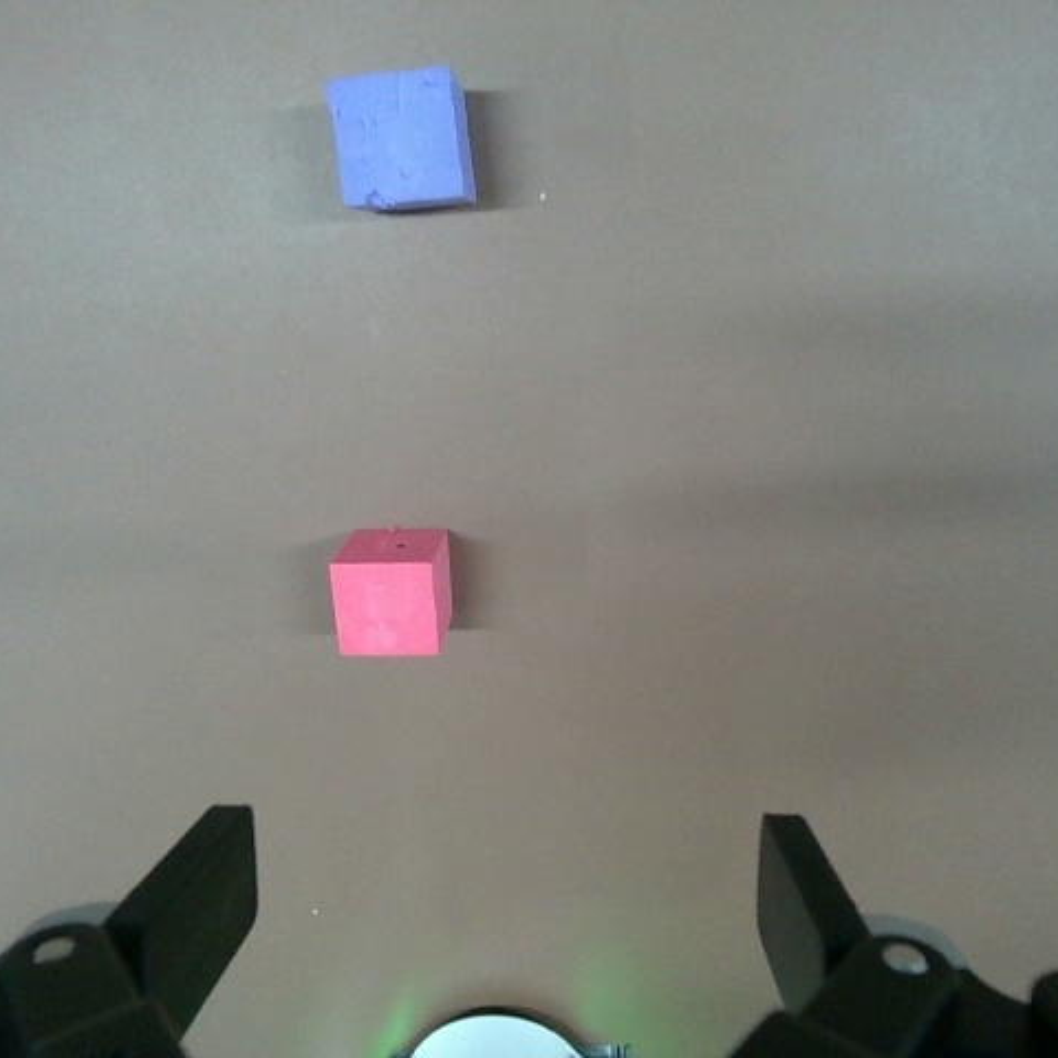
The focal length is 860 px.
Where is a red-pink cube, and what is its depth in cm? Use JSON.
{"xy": [391, 574], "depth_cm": 49.3}
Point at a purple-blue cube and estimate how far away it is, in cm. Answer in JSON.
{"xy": [402, 120], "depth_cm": 41.5}
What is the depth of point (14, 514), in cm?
54.5
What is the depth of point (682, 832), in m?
0.615
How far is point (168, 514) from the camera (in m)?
0.544
